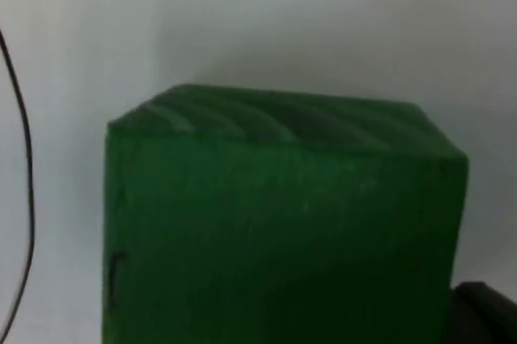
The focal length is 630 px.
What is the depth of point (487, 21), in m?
0.12
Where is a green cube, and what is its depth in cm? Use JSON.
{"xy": [282, 224], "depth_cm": 8.9}
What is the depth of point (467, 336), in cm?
9.6
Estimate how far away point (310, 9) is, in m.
0.13
